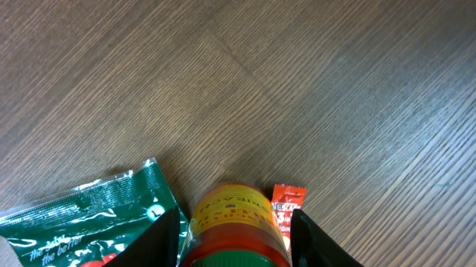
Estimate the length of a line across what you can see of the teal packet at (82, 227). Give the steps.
Physical span ≈ 13.3 cm
Edges: (16, 252), (172, 195)
Span in the image = √((172 - 16)² + (252 - 195)²) = 166 px
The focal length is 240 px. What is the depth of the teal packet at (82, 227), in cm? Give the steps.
Depth = focal length × physical span / span in the image = 240 × 13.3 / 166 = 19.2 cm
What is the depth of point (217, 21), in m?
0.217
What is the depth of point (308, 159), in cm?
22.1
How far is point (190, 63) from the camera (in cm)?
21.5
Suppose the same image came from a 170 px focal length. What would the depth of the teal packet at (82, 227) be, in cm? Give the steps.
Depth = focal length × physical span / span in the image = 170 × 13.3 / 166 = 13.6 cm
